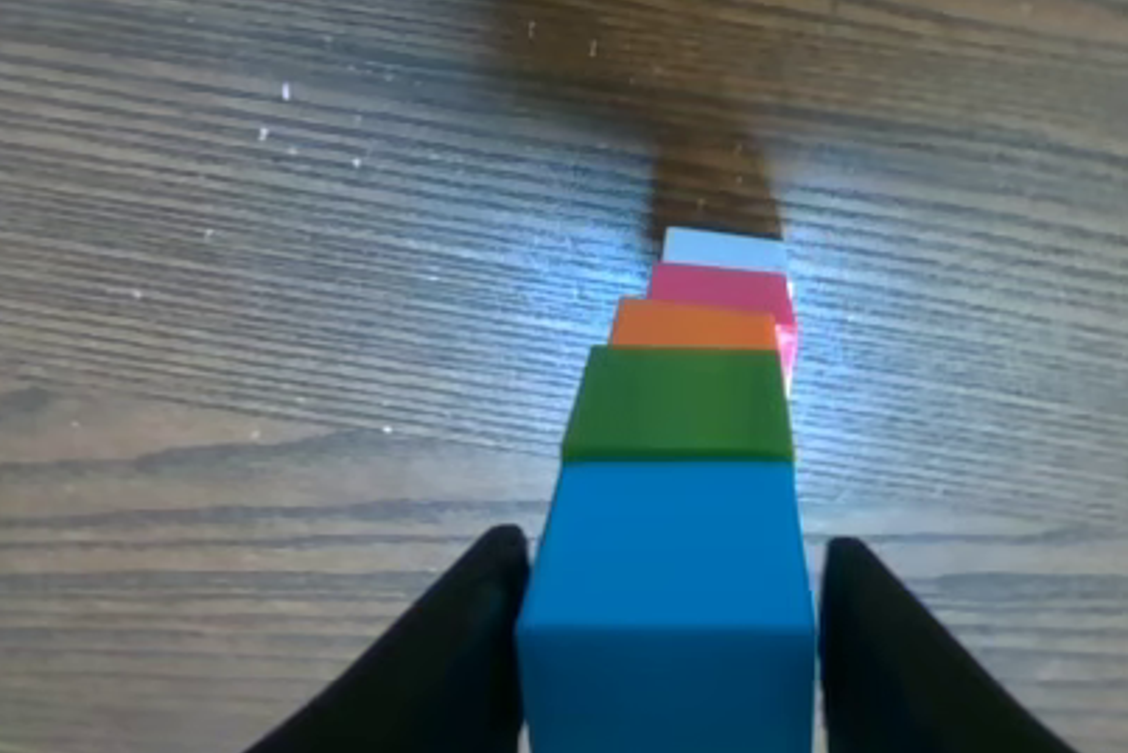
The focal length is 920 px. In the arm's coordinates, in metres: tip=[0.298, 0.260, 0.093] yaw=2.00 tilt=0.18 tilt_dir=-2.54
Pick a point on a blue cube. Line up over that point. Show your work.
Blue cube: pixel (667, 653)
Spot straight below the gripper: (672, 579)
Offset right in the image ≈ 0.000 m
Offset up in the image ≈ 0.003 m
Image right, in the arm's axes = (cos(yaw), sin(yaw)) = (cos(2.00), sin(2.00)) = (-0.416, 0.909)
Image up, in the arm's axes = (-sin(yaw), cos(yaw)) = (-0.909, -0.416)
Move = offset right · image right + offset up · image up = 0.000 · (-0.416, 0.909) + 0.003 · (-0.909, -0.416) = (-0.003, -0.001) m
Target = tip + move = (0.298, 0.260) + (-0.003, -0.001) = (0.295, 0.259) m
Distance to move = √((-0.003)² + (-0.001)²) = 0.003 m
Lined up already (within 0.02 m)? 0.003 < 0.02, so yes
